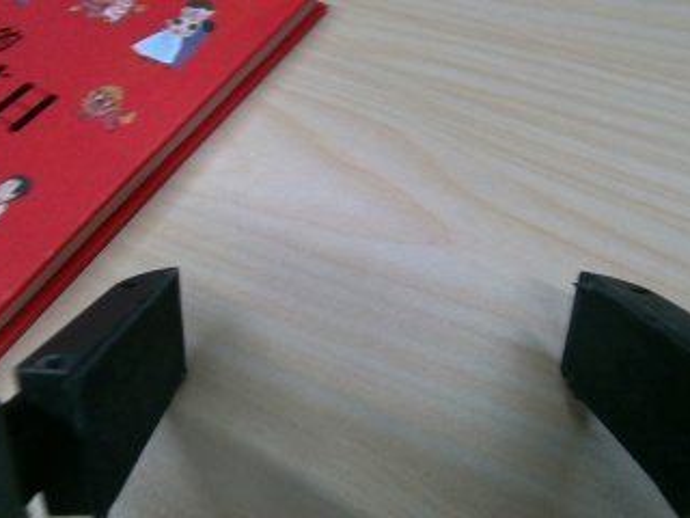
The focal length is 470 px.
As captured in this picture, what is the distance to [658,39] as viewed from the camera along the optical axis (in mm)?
158

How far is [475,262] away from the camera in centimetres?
11.4

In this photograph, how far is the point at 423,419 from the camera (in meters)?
0.096

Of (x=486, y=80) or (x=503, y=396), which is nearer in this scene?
(x=503, y=396)

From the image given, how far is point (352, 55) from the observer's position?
150mm

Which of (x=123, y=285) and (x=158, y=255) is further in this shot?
(x=158, y=255)

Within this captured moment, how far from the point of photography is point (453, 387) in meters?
0.100

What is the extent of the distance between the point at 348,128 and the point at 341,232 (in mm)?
35

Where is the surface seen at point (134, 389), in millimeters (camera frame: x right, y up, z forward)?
(-31, -19, 68)

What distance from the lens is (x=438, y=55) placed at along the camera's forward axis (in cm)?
15.1

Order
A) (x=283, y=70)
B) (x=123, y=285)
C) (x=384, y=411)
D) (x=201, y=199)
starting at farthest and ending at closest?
(x=283, y=70), (x=201, y=199), (x=384, y=411), (x=123, y=285)

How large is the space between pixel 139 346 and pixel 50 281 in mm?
52

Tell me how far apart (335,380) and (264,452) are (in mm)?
20

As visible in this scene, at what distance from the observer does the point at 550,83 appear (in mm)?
146

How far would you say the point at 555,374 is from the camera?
0.102 m

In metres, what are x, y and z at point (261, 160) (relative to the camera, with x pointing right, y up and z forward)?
(-0.023, 0.027, 0.128)

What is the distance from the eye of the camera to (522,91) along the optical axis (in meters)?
0.144

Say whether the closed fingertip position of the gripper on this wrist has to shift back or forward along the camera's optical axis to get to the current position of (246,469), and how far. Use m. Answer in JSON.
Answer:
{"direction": "back", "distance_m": 0.022}

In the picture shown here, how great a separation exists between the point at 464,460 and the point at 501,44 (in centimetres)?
12.9

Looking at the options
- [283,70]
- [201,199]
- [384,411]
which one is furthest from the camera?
[283,70]

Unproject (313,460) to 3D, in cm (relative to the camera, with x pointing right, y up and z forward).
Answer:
(-0.6, -4.0, 9.2)

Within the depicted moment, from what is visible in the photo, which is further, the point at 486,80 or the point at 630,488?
the point at 486,80

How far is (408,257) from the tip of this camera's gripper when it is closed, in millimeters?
13

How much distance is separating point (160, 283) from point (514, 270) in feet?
0.263

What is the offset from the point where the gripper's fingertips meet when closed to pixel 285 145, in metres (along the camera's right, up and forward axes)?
(-0.021, 0.038, 0.018)

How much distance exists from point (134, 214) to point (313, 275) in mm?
49

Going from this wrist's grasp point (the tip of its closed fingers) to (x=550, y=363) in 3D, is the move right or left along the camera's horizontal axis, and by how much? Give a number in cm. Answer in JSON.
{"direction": "right", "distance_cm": 4.0}
